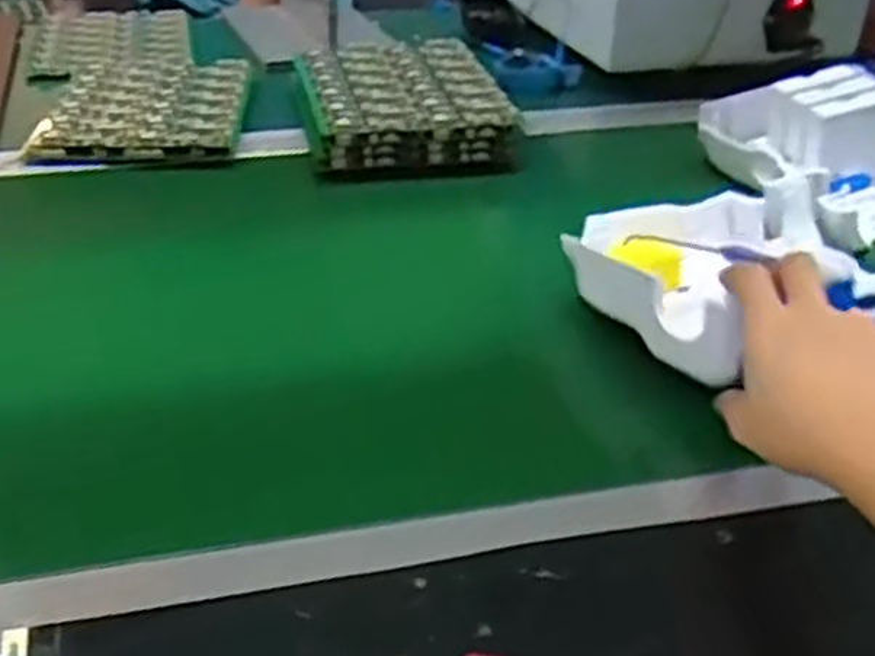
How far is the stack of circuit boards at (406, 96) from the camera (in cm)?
80.0
